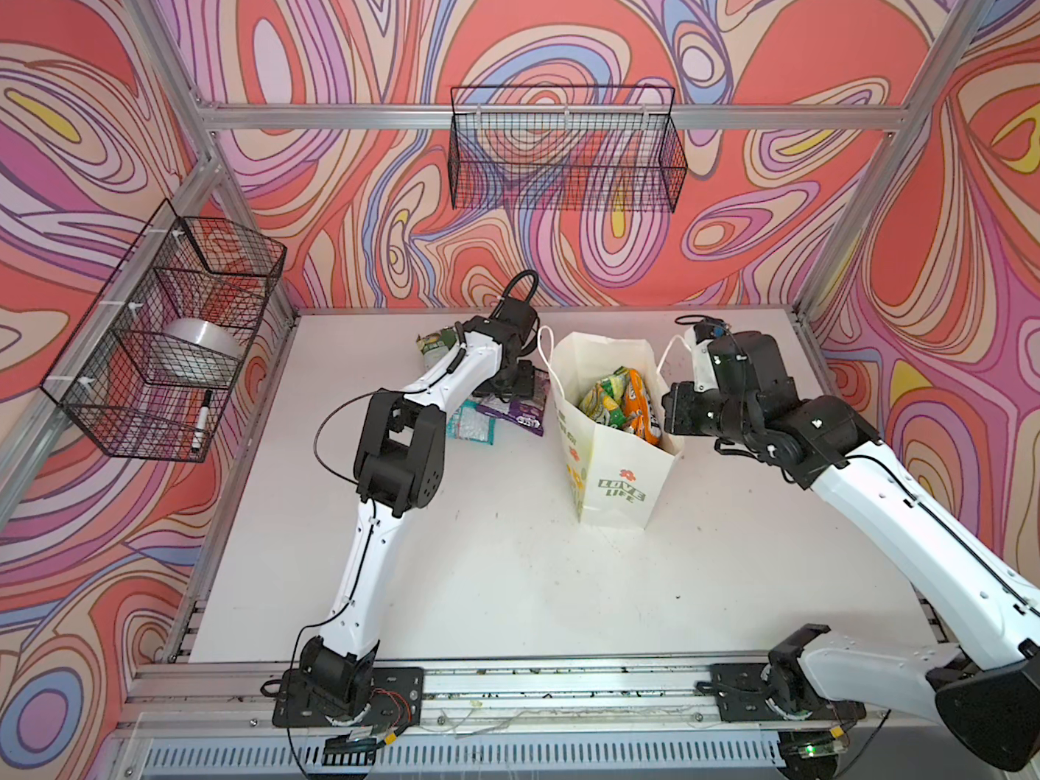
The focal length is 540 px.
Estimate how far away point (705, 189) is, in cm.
104.6
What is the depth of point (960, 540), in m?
0.44
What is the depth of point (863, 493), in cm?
46.8
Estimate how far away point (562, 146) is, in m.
1.00
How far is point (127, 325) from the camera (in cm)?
72.1
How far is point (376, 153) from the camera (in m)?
0.99
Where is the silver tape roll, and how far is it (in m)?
(205, 338), 0.748 m
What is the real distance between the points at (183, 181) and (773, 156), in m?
1.05
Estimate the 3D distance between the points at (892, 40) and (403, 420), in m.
0.95
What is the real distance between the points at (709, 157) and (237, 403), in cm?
102.5
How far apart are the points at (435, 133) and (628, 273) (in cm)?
51.0
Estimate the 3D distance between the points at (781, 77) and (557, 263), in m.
0.53
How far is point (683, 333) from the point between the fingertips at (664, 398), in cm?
10.8
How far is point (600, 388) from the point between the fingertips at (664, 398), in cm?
12.7
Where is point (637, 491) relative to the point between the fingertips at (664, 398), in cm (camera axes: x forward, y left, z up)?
3.8, 3.1, -14.1
